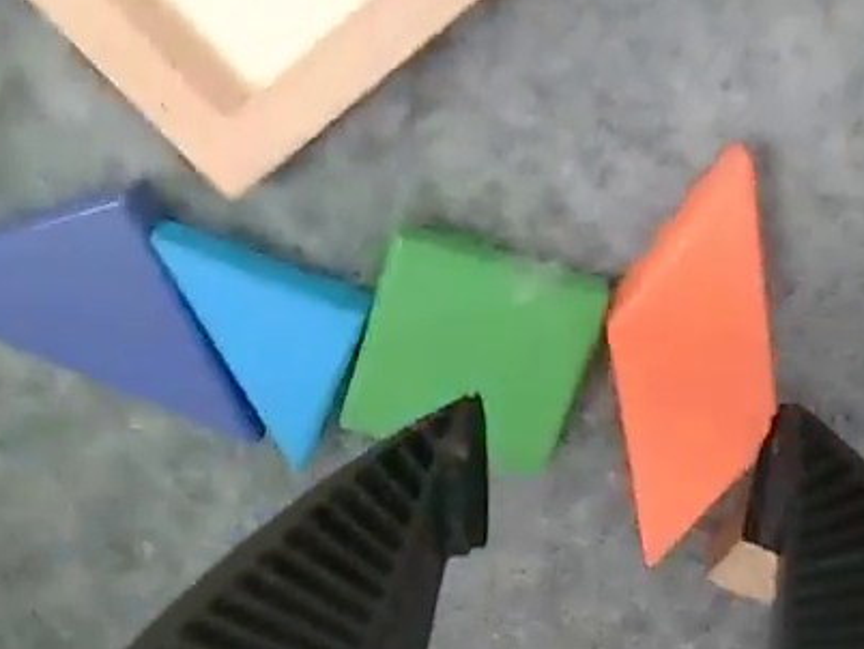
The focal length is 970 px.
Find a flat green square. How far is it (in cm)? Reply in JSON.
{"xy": [478, 342], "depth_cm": 15.5}
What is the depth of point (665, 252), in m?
0.151
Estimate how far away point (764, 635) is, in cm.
19.6
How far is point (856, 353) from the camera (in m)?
0.168
